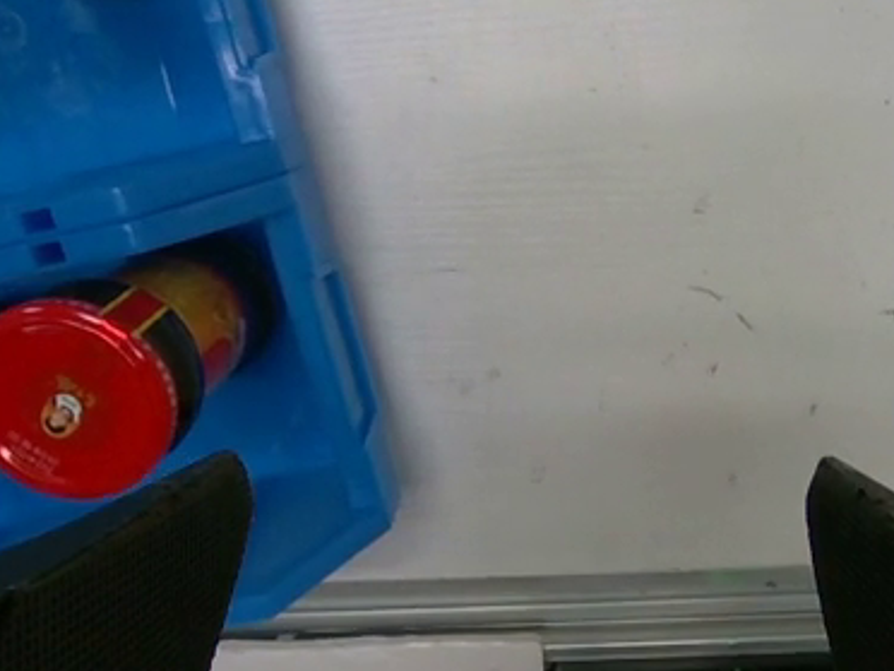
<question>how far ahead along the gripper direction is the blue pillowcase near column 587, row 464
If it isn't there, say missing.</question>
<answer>missing</answer>
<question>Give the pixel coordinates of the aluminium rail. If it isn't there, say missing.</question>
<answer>column 758, row 600</answer>
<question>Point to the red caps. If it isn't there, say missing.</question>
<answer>column 68, row 390</answer>
